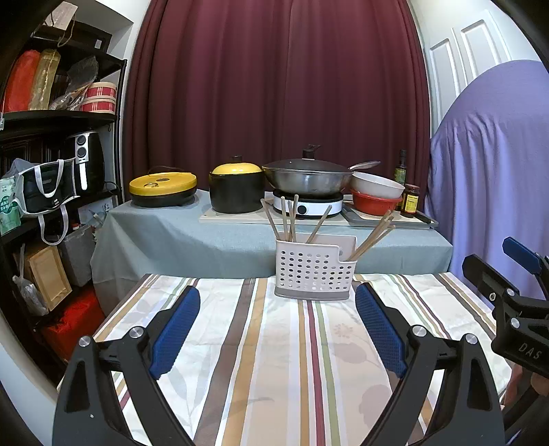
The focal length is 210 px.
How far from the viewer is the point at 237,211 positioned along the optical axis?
0.749 meters

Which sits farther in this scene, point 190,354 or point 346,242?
point 346,242

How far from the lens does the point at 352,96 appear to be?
0.906 metres

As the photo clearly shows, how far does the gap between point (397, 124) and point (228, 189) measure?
97.2 cm

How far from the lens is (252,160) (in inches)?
42.99

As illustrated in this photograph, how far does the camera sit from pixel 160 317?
81mm

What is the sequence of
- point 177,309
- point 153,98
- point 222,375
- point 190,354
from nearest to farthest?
point 177,309, point 222,375, point 190,354, point 153,98

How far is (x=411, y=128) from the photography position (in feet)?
2.653

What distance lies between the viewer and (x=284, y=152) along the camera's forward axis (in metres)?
1.043

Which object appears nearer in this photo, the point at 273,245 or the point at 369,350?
the point at 369,350

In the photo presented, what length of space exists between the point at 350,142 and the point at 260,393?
113.5 centimetres

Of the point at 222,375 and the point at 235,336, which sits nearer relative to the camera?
the point at 222,375

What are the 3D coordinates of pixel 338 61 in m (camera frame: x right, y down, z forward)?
(0.333, -0.918, 0.828)

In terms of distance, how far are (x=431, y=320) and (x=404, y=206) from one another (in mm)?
502

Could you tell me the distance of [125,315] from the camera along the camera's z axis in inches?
14.61

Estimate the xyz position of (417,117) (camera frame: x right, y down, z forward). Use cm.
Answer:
(71.7, -57.8, 77.6)

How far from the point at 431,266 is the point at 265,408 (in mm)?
729

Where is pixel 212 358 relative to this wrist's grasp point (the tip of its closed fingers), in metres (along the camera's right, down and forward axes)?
(-0.113, 0.191, 0.180)

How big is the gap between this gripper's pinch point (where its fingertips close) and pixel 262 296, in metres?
0.392

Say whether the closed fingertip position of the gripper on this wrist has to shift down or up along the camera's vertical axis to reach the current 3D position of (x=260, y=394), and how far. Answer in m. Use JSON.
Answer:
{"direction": "down", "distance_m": 0.215}

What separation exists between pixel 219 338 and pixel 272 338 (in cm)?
10.3

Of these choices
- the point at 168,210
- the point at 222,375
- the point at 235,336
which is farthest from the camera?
the point at 168,210

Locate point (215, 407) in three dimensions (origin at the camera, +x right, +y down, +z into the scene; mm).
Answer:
(-90, 261, 220)

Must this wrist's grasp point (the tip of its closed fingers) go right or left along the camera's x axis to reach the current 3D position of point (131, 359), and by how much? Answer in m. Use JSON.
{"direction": "left", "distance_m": 0.055}

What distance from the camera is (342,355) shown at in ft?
1.059

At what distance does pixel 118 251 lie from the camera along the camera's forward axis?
64.3cm

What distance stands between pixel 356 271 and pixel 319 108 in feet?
2.683
